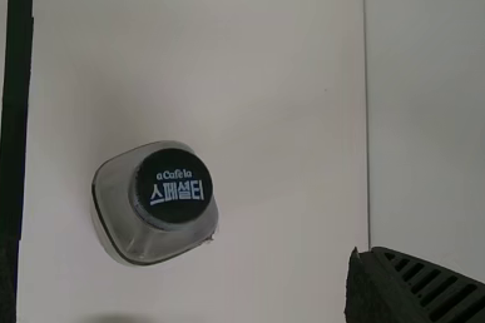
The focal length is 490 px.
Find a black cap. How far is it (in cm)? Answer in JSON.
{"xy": [173, 189], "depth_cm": 23.8}
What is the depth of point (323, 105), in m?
0.46
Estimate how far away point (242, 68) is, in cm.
43.5
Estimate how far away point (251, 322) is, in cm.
41.4
